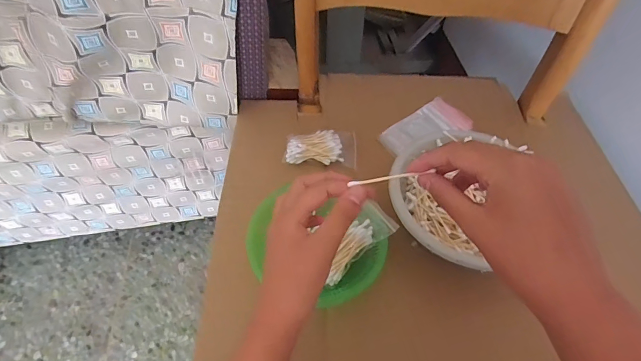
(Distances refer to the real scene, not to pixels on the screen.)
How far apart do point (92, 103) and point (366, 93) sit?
457 mm

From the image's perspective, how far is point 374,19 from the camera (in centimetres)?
163.4

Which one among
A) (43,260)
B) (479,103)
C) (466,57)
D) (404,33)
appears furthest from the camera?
(404,33)

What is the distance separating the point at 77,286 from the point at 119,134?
0.46 meters

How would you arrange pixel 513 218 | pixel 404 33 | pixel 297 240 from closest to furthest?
pixel 513 218 < pixel 297 240 < pixel 404 33

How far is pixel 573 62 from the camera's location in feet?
1.80

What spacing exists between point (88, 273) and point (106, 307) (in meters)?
0.11

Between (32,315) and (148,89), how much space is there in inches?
25.39

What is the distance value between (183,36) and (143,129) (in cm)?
22.0

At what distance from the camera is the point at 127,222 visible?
0.91 meters

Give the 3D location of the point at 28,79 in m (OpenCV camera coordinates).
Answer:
(-0.438, -0.151, 0.577)

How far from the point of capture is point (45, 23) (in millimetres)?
492

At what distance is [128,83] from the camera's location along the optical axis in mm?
604

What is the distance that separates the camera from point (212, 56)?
0.57m

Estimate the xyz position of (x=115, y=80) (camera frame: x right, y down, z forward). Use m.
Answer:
(-0.318, -0.155, 0.595)

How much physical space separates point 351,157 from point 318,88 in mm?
174

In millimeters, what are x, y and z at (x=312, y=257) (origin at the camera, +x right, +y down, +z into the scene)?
(-6, 58, 288)

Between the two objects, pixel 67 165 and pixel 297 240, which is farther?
pixel 67 165

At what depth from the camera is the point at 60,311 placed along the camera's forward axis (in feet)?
2.90

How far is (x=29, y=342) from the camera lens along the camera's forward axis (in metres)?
0.84

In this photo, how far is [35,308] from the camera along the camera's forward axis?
0.89 m

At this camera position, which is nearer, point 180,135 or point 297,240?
point 297,240

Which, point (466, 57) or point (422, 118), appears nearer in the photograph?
point (422, 118)
